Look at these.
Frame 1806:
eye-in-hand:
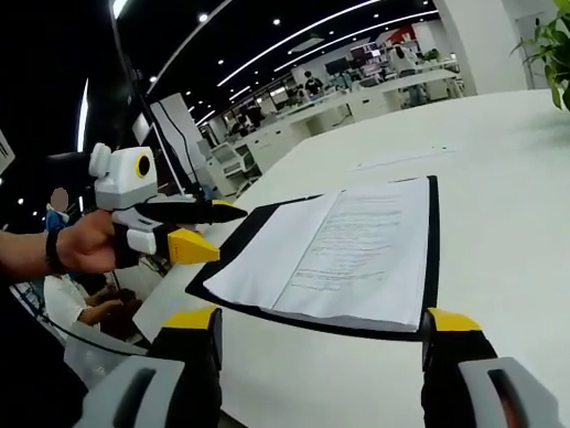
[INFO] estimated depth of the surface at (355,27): 4.69 metres.
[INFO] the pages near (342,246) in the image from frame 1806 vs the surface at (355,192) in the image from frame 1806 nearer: The pages near (342,246) in the image from frame 1806.
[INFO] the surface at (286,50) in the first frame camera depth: 5.04 metres.
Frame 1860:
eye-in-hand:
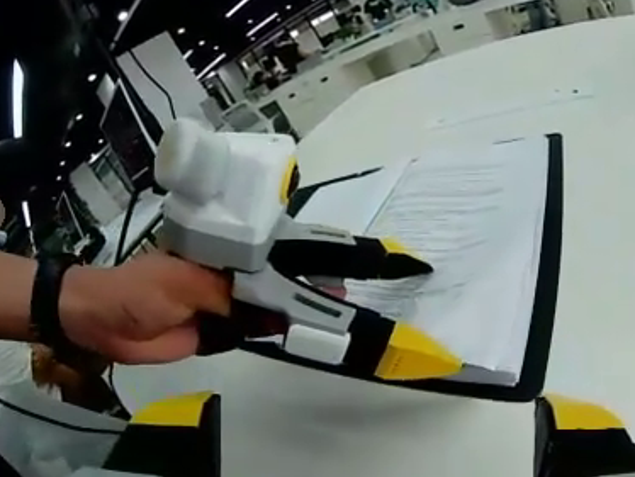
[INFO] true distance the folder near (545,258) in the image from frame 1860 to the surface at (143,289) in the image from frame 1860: 0.27 metres.
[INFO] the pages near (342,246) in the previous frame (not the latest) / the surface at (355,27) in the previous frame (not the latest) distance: 7.00 metres.
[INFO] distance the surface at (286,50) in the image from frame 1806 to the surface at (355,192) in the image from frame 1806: 6.24 metres.
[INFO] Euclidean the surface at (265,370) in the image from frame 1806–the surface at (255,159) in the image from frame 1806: 3.10 metres.
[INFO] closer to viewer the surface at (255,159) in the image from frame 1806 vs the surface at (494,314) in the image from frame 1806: The surface at (494,314) in the image from frame 1806.
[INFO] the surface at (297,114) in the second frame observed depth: 2.98 metres.
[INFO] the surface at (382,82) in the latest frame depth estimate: 1.11 metres.
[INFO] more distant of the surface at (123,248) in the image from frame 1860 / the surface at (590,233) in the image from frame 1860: The surface at (123,248) in the image from frame 1860.
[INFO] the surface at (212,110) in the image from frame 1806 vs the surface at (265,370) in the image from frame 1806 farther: The surface at (212,110) in the image from frame 1806.
